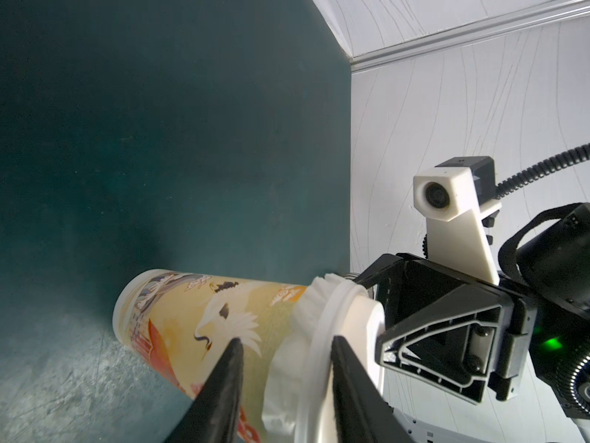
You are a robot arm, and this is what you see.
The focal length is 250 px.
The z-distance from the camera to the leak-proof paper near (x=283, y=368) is 9.7 centimeters.
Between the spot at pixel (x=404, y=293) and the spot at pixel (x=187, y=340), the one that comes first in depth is the spot at pixel (x=187, y=340).
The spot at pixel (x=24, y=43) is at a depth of 13.1 centimeters.
